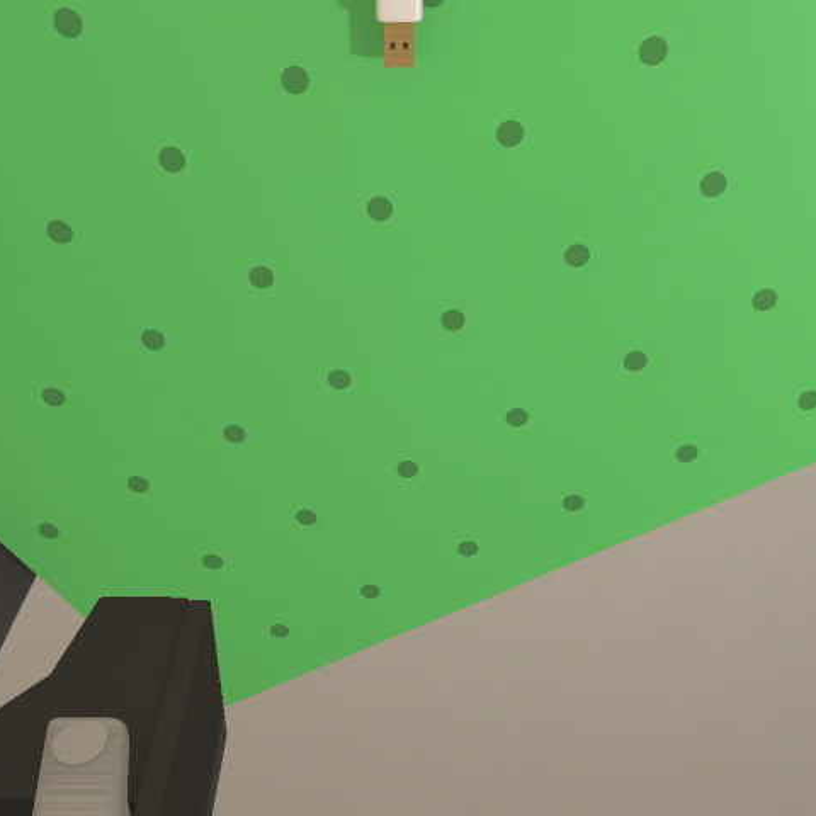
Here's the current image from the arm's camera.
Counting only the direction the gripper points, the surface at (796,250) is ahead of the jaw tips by 0.20 metres.
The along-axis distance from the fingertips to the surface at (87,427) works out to 0.21 metres.
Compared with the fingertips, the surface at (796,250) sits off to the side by 0.10 metres right.
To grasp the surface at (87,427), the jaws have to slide left.
